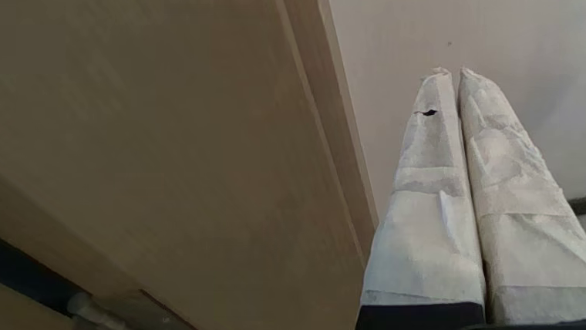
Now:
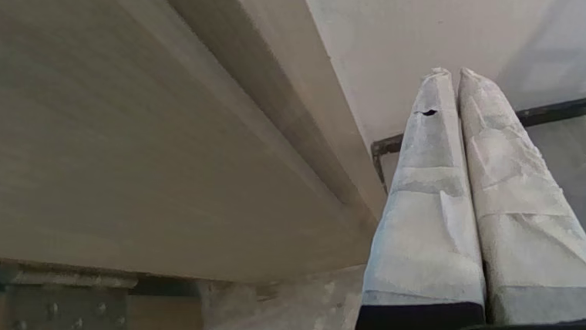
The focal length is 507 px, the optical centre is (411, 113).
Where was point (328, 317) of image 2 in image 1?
out of view
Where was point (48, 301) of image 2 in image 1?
out of view
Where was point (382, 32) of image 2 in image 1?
[391, 122]
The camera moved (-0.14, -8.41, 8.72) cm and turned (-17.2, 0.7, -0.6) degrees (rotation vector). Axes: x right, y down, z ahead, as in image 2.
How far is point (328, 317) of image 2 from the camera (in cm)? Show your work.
Same point in image 1: out of view, so can't triangulate
Depth: about 68.0 cm
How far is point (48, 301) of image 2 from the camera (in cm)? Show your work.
Same point in image 1: out of view, so can't triangulate
Depth: about 37.8 cm
